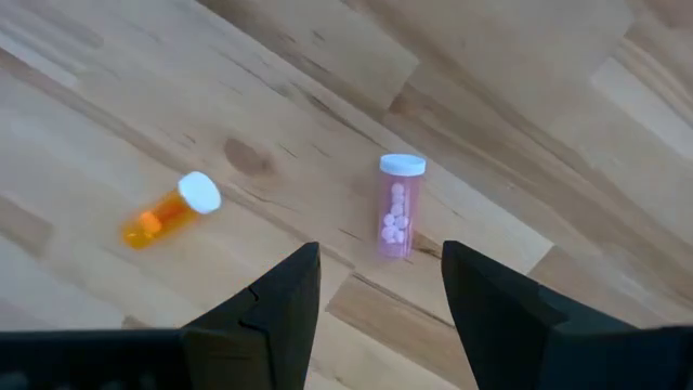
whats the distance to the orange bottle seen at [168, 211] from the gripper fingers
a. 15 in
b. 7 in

b. 7 in

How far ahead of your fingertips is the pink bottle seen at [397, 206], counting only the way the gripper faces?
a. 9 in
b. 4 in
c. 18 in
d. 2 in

b. 4 in

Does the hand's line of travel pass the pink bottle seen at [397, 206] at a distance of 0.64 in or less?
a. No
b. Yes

a. No

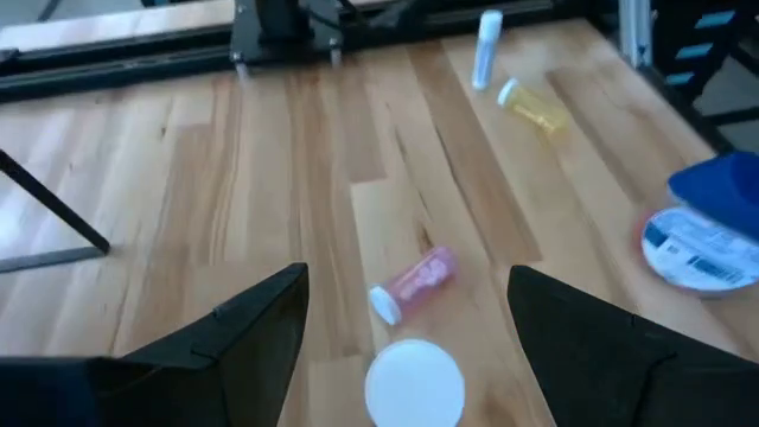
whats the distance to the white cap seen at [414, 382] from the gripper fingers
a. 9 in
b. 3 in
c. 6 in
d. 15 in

b. 3 in

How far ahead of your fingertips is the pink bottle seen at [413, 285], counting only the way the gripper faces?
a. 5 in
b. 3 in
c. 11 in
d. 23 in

a. 5 in

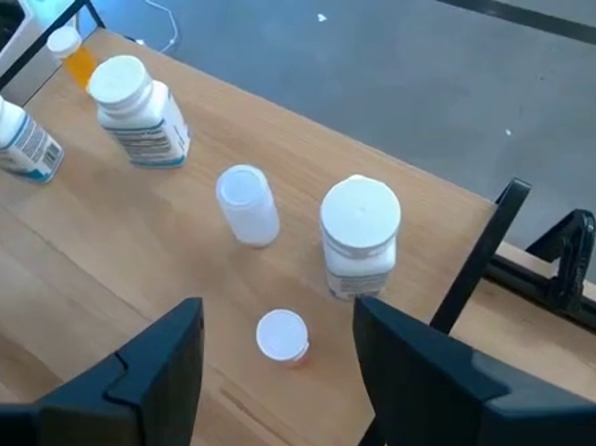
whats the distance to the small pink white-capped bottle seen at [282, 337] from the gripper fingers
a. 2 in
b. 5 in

b. 5 in

